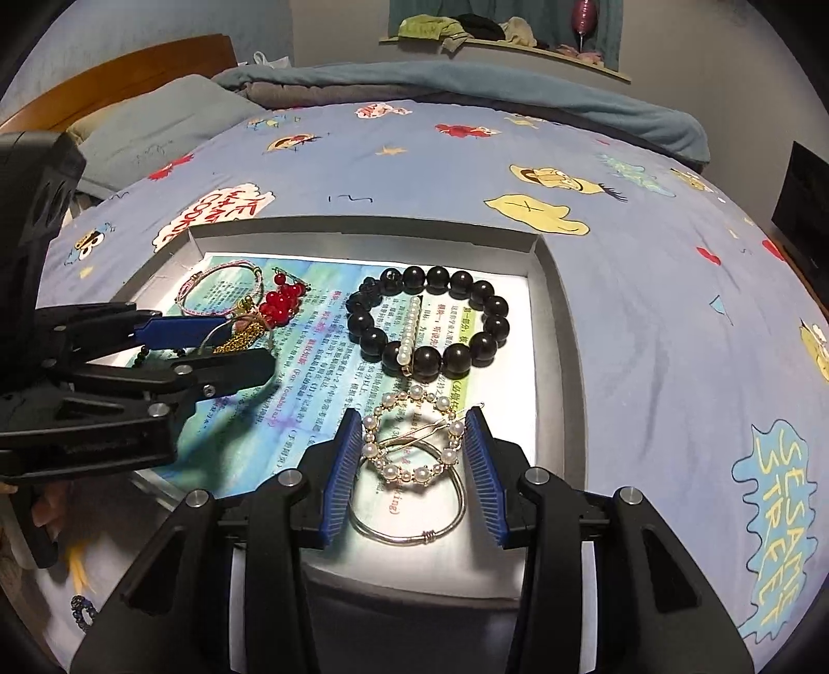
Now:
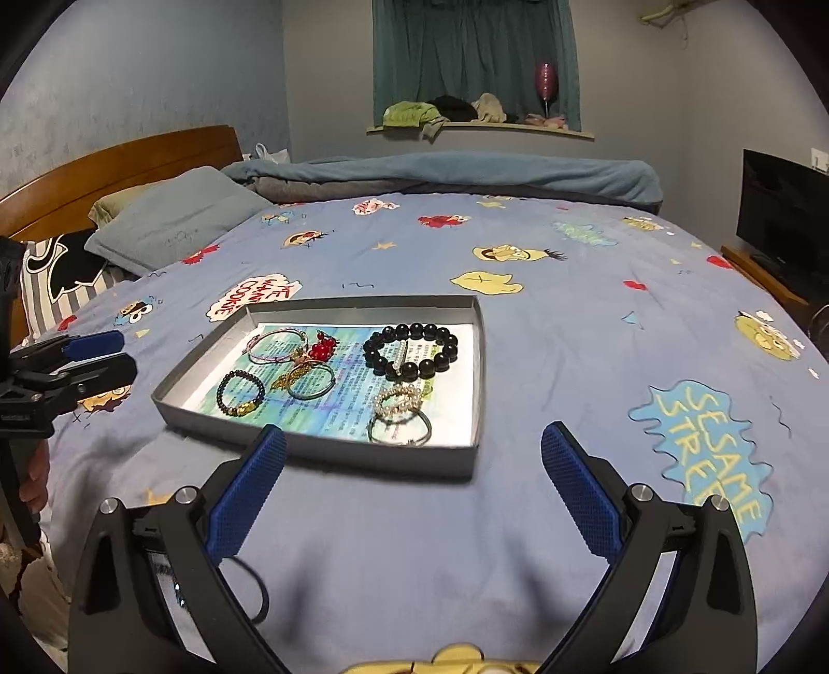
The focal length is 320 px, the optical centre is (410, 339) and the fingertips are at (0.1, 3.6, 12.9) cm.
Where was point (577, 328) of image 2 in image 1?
[661, 301]
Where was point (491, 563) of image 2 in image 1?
out of view
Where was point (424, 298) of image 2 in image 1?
[452, 227]
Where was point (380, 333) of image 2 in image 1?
[376, 279]
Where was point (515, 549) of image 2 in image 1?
out of view
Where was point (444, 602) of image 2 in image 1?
out of view
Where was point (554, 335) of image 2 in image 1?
[637, 302]
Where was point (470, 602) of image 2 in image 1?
out of view
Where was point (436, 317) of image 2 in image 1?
[470, 258]
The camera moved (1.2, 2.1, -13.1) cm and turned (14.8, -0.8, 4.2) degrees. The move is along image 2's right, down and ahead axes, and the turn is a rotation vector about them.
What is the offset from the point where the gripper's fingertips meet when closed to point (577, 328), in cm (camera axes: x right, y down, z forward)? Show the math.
Match in image 1: (661, 301)
Lens distortion: too large to triangulate
Depth by eye ≈ 30.8 cm
Right of the camera ≈ 17.8 cm
Down from the camera ≈ -1.1 cm
Offset = (right, down, depth) - fingertips = (17.8, -1.1, 30.8) - (0.1, 3.6, 12.9) = (17.7, -4.7, 17.9) cm
Between the fingers? no
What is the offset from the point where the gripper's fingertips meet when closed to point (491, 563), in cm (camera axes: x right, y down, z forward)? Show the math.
Match in image 1: out of view, so can't triangulate
Depth by eye ≈ 13.0 cm
Right of the camera ≈ 4.2 cm
Down from the camera ≈ 11.5 cm
Offset = (right, down, depth) - fingertips = (4.2, 11.5, 13.0) - (0.1, 3.6, 12.9) = (4.1, 7.9, 0.1) cm
Between the fingers? no
